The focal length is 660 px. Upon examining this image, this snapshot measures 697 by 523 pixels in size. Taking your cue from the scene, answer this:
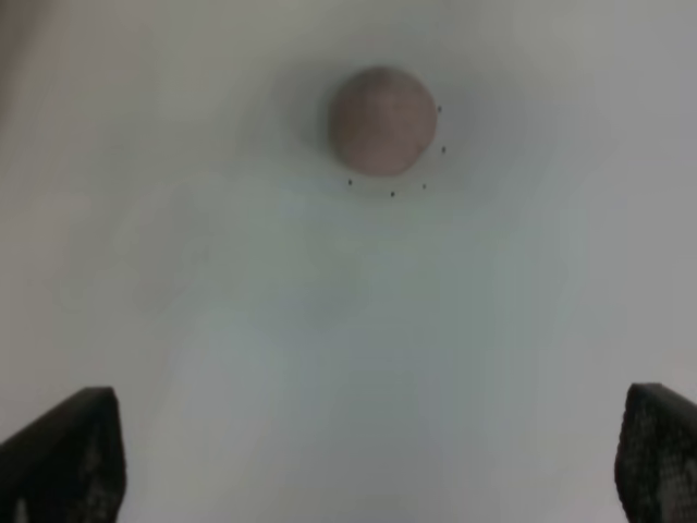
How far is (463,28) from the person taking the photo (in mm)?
458

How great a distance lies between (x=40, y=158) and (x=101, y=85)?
65mm

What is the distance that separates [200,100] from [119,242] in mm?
112

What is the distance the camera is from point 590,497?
355 mm

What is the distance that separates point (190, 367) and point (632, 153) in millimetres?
301

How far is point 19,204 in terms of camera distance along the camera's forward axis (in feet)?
1.438

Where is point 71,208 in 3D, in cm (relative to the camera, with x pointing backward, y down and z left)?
(-43.4, -3.5, 18.1)

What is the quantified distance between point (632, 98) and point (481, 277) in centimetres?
15.6

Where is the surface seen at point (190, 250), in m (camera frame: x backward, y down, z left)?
(-0.418, -0.008, 0.101)

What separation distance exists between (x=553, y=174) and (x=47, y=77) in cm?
35.2

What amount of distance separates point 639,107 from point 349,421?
10.61 inches

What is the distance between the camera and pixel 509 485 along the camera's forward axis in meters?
0.360

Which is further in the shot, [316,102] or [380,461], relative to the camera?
[316,102]

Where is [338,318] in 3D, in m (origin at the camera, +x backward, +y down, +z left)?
(-0.396, 0.034, 0.008)

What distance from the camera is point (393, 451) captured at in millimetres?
370

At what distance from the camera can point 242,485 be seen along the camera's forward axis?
1.215ft

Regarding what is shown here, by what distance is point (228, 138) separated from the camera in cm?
44.3

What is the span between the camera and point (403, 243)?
1.340 ft

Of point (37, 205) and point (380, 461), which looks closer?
point (380, 461)

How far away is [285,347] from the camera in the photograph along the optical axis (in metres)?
0.393
